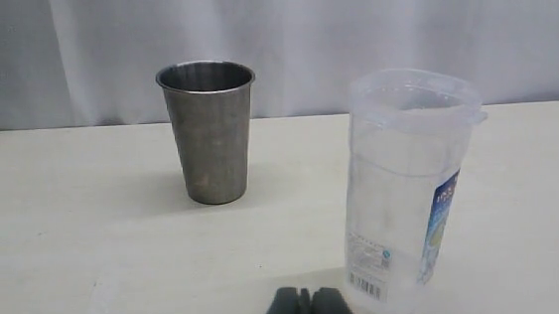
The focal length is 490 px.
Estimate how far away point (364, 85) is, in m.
0.310
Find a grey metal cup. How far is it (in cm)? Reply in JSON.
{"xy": [206, 93], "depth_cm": 42.6}
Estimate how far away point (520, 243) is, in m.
0.465
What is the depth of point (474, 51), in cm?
71.0
